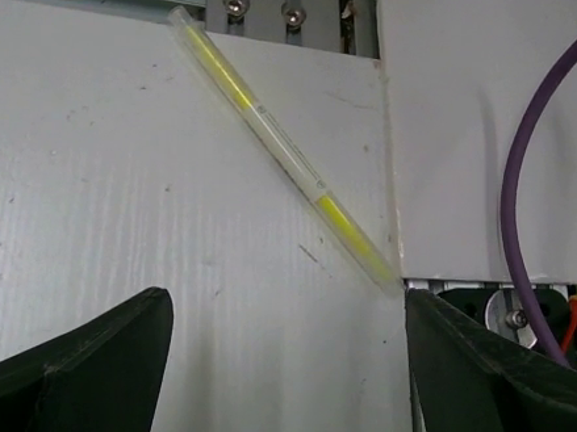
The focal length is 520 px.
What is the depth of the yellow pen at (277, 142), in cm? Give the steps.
Actual span: about 14.8 cm
Edge pixels: (171, 11), (396, 290)
Span in the image = sqrt((396 - 171)^2 + (290 - 11)^2) = 358 px
Distance from the camera = focal length * actual span / span in the image = 520 * 14.8 / 358 = 21.5 cm
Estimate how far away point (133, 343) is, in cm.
11.4
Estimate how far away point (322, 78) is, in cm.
23.3
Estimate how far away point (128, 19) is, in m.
0.212
